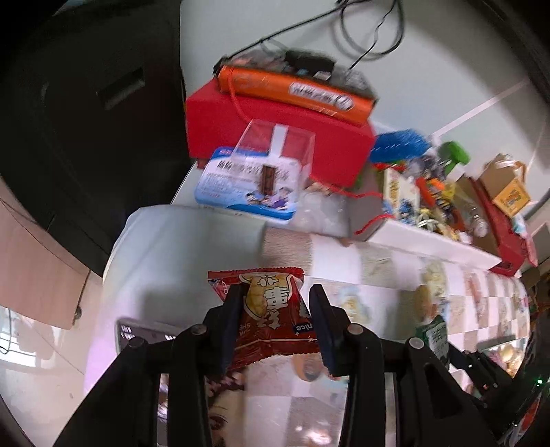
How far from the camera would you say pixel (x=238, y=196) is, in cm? approx. 27.7 cm
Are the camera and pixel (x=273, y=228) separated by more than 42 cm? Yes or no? no
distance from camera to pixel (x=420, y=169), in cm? approx. 40.9 cm
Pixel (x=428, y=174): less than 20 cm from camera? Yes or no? no
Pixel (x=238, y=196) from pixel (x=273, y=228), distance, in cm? approx. 6.7 cm
